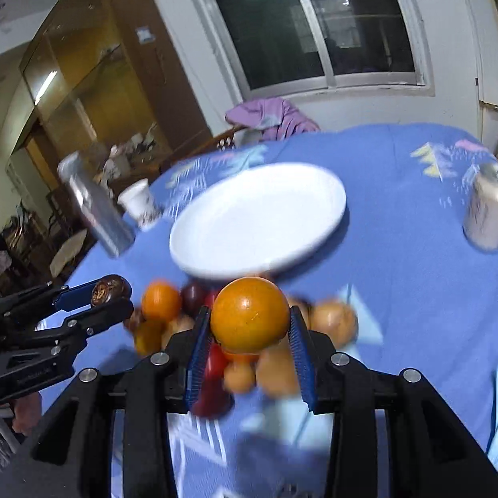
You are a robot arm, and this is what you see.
Can you tell whether the speckled orange fruit near (250,312) is broader than 80 mm? True or false? Answer: False.
What is the true 3D distance from the speckled orange fruit near (250,312) to the white plate near (257,222), in millimetres? Answer: 268 mm.
Depth of the white plate from the viewer, in millimetres? Answer: 362 mm.
